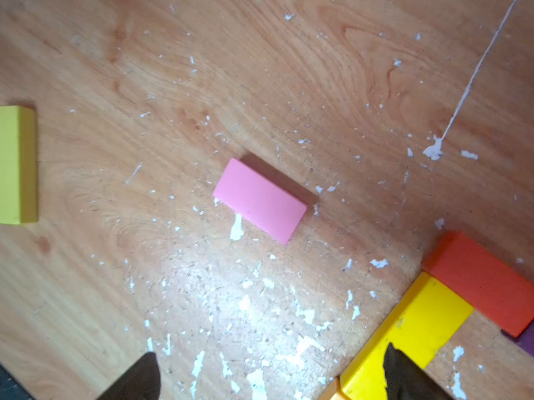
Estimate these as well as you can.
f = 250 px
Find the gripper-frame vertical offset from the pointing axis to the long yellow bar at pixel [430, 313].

28 mm down.

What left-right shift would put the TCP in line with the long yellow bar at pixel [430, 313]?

95 mm right.

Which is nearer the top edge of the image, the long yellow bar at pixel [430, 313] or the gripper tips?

The long yellow bar at pixel [430, 313].

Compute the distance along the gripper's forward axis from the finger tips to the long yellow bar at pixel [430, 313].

53 mm.

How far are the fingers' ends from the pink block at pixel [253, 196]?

101 mm.

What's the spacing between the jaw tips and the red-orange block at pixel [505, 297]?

144 mm.

